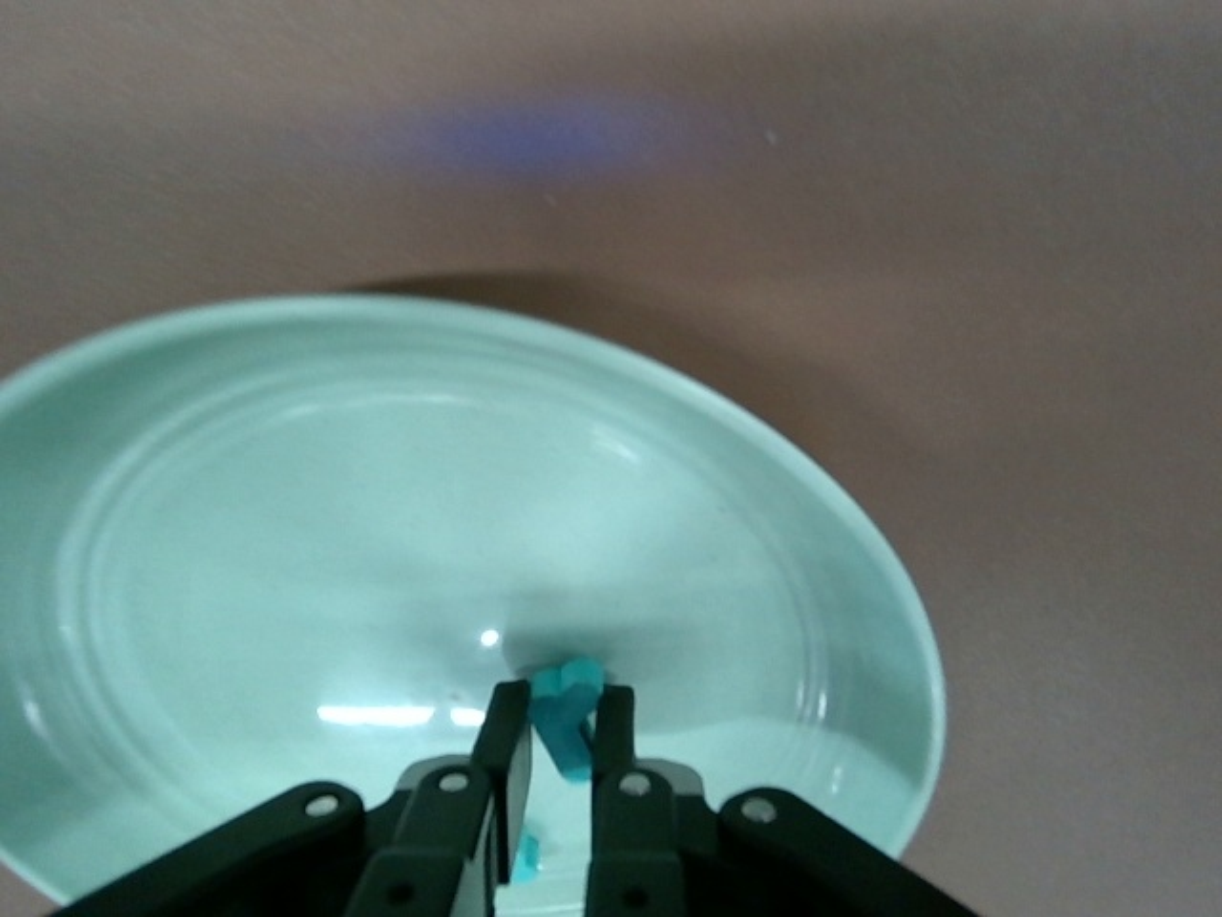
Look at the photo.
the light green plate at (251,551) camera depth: 144 mm
